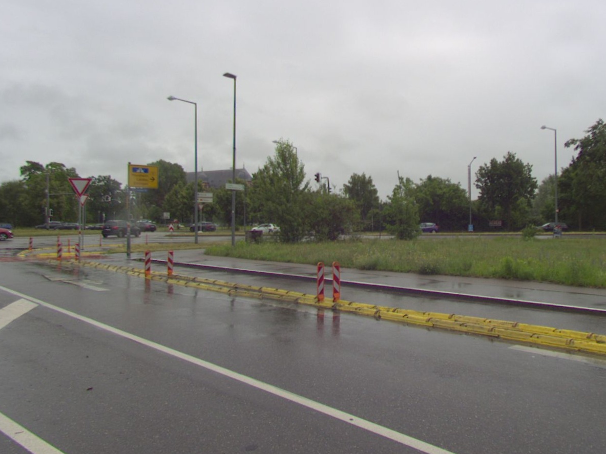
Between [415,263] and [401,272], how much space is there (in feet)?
6.28

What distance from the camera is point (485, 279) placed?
12.3 metres

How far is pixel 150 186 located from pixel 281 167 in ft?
26.0

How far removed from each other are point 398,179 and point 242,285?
63525mm

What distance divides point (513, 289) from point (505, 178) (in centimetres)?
5957

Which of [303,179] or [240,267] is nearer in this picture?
[240,267]

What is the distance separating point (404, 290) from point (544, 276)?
3.33 m

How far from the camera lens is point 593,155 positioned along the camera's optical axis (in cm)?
4268

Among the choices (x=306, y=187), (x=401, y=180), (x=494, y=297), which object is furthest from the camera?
(x=401, y=180)

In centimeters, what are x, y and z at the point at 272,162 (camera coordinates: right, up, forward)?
(-177, 378, 3072)

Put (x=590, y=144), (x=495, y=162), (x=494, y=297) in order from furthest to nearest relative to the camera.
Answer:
(x=495, y=162) > (x=590, y=144) > (x=494, y=297)

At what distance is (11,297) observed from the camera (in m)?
11.0

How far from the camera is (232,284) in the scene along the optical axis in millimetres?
14004

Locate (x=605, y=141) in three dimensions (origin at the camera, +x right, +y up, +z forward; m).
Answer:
(26.33, 7.25, 42.27)

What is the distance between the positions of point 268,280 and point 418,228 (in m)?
22.9

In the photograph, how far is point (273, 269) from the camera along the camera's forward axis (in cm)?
1655

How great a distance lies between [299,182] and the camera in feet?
99.6

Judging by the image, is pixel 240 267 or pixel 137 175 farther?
pixel 137 175

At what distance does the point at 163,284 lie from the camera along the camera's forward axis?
44.9 ft

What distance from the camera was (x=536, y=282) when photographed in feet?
37.3

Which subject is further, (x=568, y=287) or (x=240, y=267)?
(x=240, y=267)

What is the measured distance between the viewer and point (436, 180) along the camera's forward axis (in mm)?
74841

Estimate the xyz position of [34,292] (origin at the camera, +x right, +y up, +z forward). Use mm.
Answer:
(-6039, -1427, 12132)
